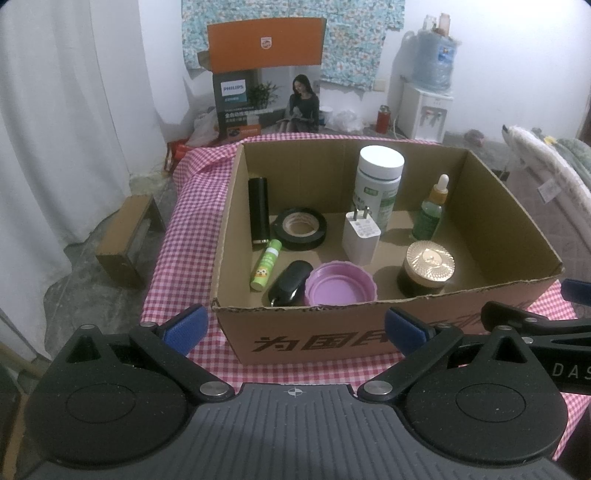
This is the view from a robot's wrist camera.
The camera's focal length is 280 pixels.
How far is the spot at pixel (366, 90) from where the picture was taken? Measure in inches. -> Its depth is about 60.1 inches.
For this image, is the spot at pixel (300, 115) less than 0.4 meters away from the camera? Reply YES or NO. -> NO
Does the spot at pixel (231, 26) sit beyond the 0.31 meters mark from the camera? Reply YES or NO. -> YES
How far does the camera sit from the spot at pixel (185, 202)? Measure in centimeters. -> Its depth is about 37.9 centimeters.
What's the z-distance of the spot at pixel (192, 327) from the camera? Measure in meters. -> About 0.107 meters.
